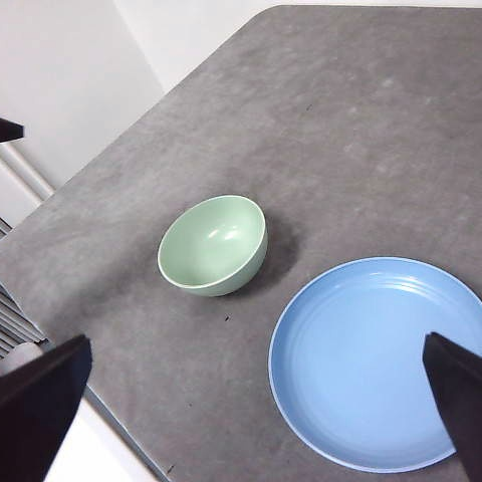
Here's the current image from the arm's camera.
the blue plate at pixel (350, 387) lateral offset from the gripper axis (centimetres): 8.4 right
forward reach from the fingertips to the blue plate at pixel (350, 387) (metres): 0.227
